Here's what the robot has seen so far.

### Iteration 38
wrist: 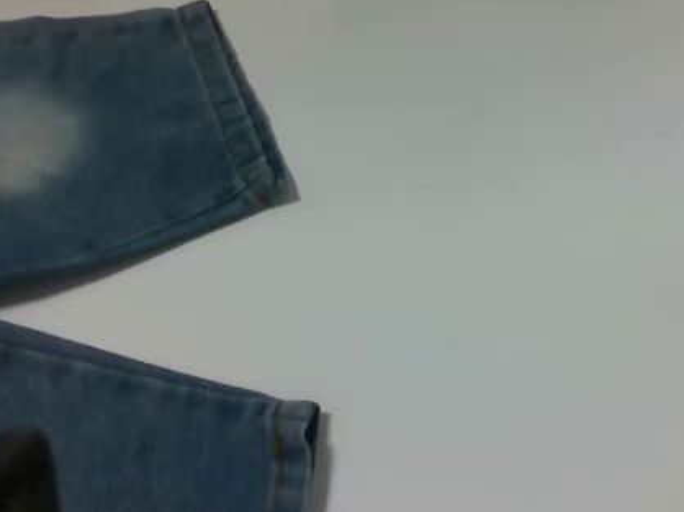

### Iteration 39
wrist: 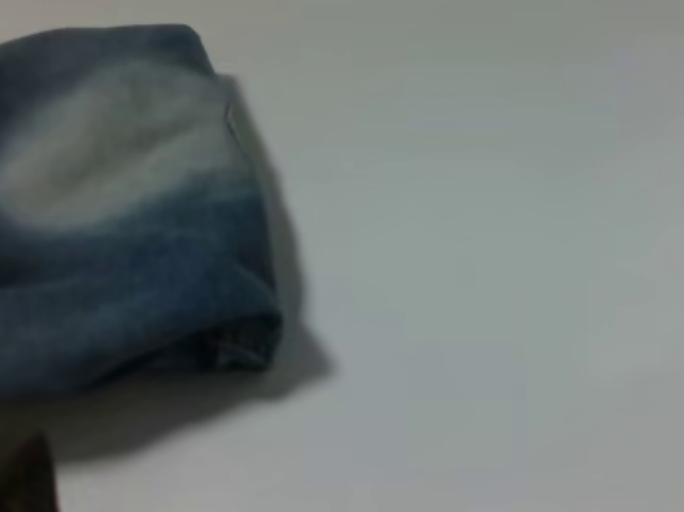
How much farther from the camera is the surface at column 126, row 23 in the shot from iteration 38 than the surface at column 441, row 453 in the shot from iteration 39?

7.4 inches.

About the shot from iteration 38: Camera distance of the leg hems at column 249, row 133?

Approximately 21.4 inches.

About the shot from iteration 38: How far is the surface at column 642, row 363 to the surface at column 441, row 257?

Approximately 4.3 inches.

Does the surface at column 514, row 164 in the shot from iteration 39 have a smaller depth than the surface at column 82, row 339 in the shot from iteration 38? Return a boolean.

False

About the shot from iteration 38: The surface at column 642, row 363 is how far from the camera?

Approximately 17.5 inches.

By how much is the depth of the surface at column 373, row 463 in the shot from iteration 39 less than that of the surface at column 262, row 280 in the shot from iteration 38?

2.6 inches.

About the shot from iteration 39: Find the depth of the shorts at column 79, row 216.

Approximately 18.6 inches.

